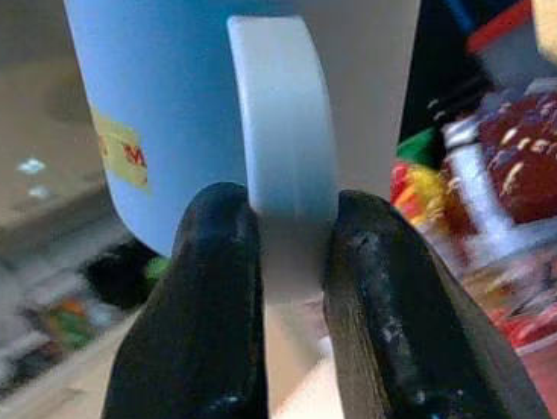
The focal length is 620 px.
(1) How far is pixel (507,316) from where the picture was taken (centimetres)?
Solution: 31.9 centimetres.
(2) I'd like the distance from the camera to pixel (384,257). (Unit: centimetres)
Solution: 7.4 centimetres.
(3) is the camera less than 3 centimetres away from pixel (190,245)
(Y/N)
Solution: N.
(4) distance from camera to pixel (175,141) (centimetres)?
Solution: 12.3 centimetres.
